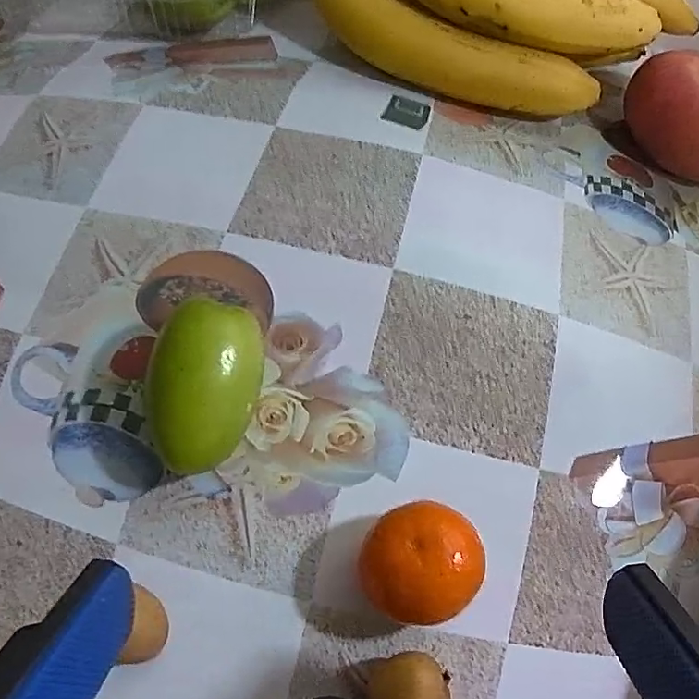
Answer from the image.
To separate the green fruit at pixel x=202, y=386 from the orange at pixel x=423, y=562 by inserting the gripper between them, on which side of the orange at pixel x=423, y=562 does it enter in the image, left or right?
left

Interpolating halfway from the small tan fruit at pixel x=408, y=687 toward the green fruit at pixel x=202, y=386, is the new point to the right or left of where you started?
left

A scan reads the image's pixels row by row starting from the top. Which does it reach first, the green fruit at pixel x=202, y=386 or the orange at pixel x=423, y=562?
the green fruit

